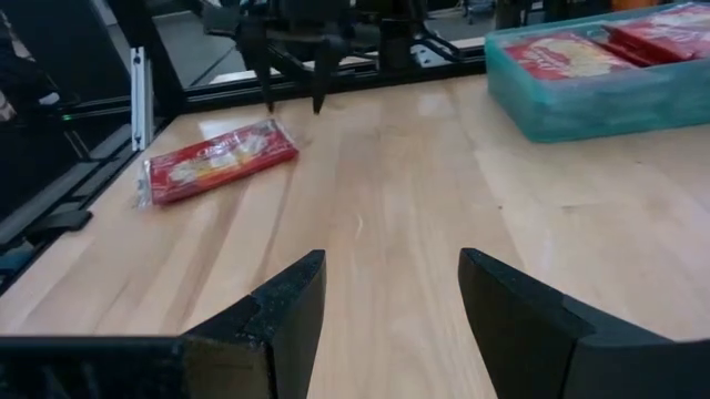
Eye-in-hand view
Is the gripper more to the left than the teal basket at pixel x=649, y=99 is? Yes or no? yes
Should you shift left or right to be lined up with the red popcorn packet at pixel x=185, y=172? Should be left.
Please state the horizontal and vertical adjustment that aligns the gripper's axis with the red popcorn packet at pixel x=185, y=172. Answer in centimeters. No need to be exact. Move 20 cm left and 5 cm down.
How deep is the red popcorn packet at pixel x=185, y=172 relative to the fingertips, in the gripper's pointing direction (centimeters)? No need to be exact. Around 28 cm to go.
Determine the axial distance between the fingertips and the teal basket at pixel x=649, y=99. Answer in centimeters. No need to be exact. Still 24 cm.
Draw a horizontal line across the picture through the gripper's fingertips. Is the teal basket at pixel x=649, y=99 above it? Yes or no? Yes.
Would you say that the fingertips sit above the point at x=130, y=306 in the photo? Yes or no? Yes.
